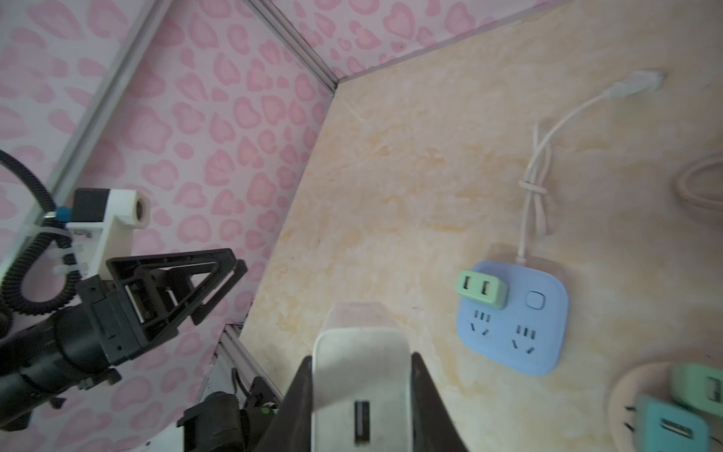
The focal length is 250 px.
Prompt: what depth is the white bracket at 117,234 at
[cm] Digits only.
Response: 22.6

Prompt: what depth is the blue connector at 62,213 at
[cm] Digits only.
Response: 21.8

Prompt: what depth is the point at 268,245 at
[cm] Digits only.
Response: 74.6

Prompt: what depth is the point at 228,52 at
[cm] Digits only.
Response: 60.3

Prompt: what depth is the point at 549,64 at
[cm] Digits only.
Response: 36.0

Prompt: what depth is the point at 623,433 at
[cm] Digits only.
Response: 19.7

